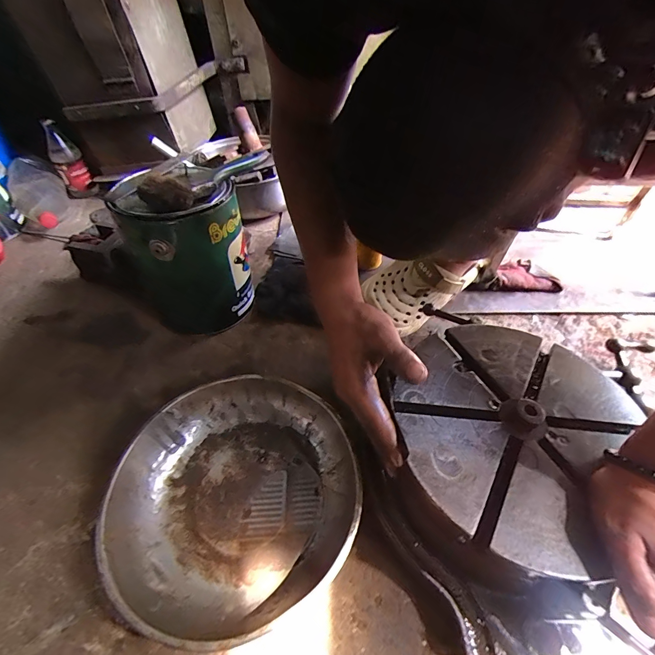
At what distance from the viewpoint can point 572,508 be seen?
0.27m

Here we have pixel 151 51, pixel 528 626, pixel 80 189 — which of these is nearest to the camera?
pixel 528 626

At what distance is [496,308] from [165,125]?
30.48 inches

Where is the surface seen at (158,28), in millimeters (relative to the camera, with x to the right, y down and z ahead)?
(-363, -644, 723)

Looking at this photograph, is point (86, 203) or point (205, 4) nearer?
point (205, 4)

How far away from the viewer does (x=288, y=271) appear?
63.3 cm

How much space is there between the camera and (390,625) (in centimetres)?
31.3

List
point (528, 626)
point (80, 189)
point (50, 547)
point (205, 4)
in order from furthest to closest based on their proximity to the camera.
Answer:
point (80, 189)
point (205, 4)
point (50, 547)
point (528, 626)

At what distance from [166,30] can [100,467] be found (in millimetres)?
911

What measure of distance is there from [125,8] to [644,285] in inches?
42.86

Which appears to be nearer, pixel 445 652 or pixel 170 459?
pixel 445 652

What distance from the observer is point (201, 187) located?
423 mm

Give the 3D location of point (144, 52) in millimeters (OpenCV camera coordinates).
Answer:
(-363, -544, 665)

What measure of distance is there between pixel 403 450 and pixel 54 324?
64.8cm

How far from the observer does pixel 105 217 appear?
0.84 m

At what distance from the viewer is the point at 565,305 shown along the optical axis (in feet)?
1.96

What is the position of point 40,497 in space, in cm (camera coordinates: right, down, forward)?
(-33.9, 20.0, 39.6)

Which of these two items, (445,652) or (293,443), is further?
(293,443)

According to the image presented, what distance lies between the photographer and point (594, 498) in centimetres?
26.5

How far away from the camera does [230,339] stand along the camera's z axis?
21.77 inches

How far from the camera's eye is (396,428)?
0.29m

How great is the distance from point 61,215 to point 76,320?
1.425ft

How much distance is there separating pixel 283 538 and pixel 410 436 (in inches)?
7.14
